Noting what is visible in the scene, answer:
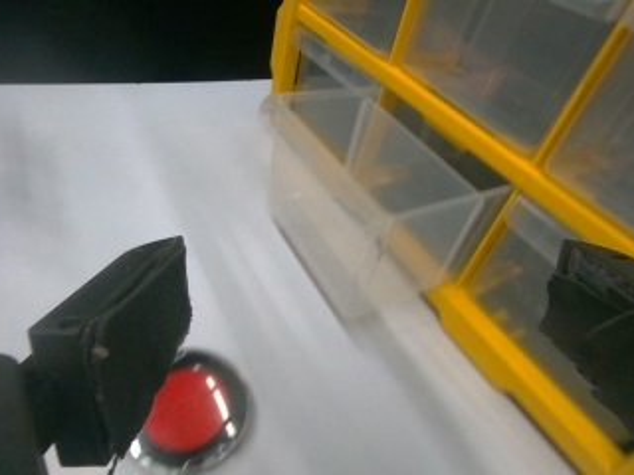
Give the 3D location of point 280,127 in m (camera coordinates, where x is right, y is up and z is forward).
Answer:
(-0.021, 0.063, 0.246)

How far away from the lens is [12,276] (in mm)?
251

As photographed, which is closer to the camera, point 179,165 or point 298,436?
point 298,436

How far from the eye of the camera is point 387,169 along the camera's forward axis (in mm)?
289

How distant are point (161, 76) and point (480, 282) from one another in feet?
1.319

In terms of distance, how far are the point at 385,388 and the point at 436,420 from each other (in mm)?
32

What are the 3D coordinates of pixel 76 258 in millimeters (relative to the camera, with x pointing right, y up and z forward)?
(-150, -13, 269)

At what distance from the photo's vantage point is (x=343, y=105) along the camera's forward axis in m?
0.285

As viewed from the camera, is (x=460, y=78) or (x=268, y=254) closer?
(x=460, y=78)

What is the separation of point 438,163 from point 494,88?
0.049 m

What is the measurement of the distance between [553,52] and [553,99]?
0.022m

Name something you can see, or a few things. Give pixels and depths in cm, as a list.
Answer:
- disc [187, 414]: 20.5 cm
- open drawer [371, 208]: 19.3 cm

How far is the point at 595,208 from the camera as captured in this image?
196 millimetres

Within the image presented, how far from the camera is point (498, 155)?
230mm

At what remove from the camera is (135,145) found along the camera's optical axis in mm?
367

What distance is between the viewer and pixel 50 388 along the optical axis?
2.22 inches

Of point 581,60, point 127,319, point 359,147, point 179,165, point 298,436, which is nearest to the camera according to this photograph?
point 127,319

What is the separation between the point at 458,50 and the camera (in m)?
0.244
